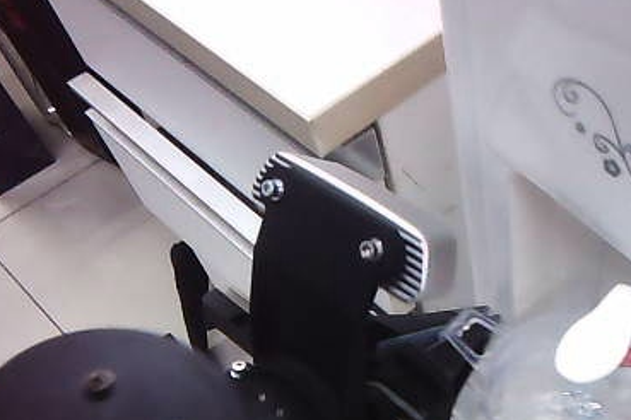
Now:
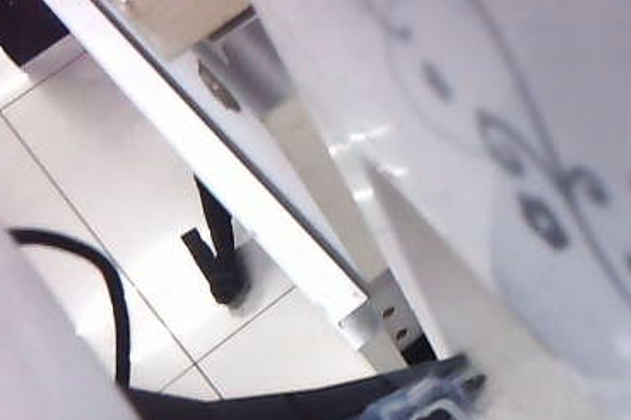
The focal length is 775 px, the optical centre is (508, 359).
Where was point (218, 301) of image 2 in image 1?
hidden
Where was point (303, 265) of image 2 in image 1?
hidden
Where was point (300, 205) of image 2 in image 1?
hidden
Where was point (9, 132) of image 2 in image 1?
out of view
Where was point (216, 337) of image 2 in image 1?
out of view
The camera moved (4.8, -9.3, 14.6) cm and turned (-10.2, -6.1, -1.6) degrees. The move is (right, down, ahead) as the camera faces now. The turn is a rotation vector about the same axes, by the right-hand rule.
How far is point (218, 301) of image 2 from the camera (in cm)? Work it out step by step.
Same point in image 1: hidden, so can't triangulate
Depth by eye ≈ 112.0 cm
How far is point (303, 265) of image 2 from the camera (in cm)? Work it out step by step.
Same point in image 1: hidden, so can't triangulate
Depth by eye ≈ 40.9 cm
